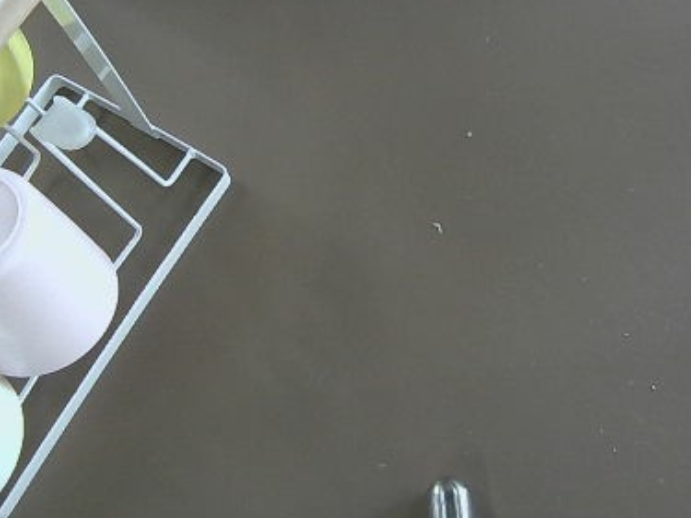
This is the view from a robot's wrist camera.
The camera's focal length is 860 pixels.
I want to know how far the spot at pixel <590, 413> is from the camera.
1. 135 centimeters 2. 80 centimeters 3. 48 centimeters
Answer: 3.
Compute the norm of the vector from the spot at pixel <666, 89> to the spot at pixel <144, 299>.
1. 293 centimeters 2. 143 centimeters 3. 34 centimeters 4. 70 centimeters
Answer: 3.
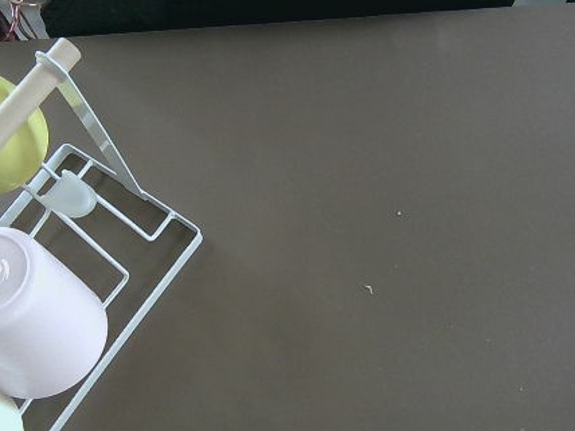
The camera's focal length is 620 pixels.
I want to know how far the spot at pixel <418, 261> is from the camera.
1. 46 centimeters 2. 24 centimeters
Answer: 1.
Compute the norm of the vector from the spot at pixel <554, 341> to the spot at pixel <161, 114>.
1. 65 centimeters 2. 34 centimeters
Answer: 2.
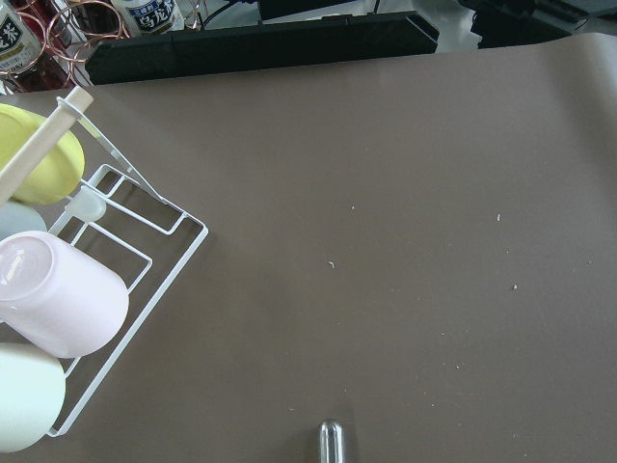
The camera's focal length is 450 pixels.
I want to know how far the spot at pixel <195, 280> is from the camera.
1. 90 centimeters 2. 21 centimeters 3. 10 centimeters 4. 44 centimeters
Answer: 4.
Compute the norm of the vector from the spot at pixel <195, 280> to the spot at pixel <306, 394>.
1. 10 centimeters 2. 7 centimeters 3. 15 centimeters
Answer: 3.
